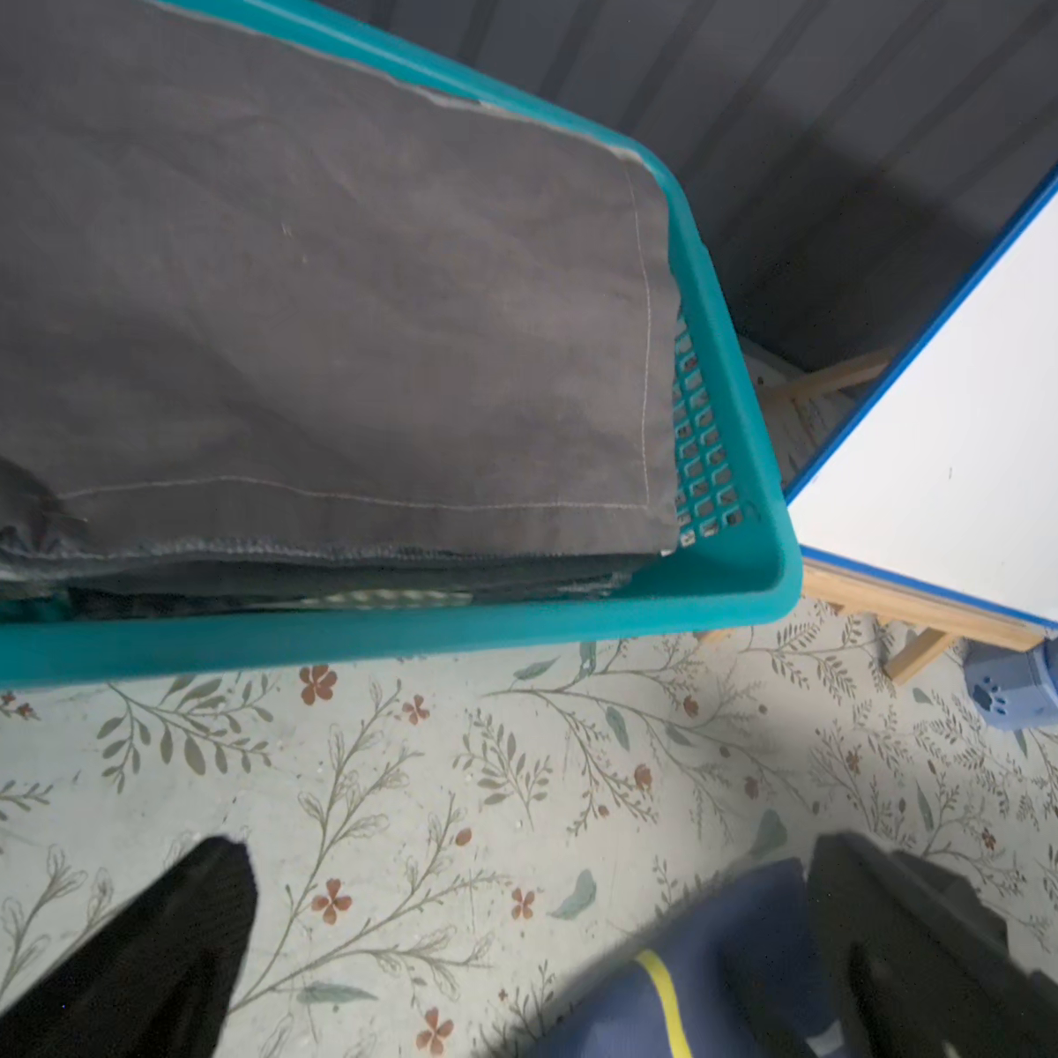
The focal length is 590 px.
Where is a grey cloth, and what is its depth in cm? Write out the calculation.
Location: (299, 310)
Edge pixels: (295, 565), (297, 48)
Size in the image = √((297 - 295)² + (565 - 48)²) = 517 px
Physical size ≈ 19.1 cm
Distance = focal length × physical size / size in the image = 590 × 19.1 / 517 = 21.8 cm
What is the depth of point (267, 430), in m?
0.194
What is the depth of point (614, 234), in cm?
27.6
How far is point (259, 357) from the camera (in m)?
0.200
